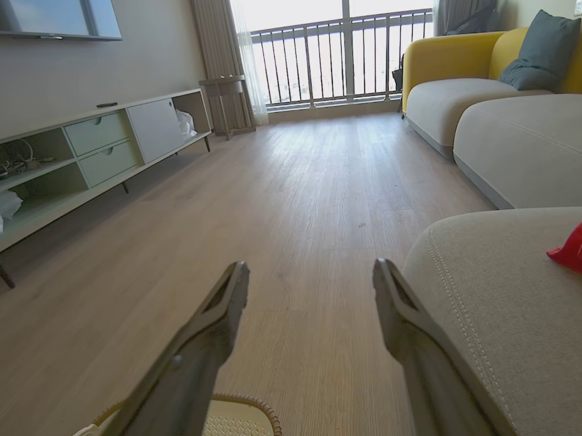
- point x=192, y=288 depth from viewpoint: 98.5cm.
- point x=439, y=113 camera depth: 163.3cm.
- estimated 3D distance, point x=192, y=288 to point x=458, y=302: 82.4cm.
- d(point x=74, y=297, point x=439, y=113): 182.0cm.
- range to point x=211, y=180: 195.6cm.
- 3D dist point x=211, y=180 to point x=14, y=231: 98.9cm.
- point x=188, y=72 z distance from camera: 299.0cm.
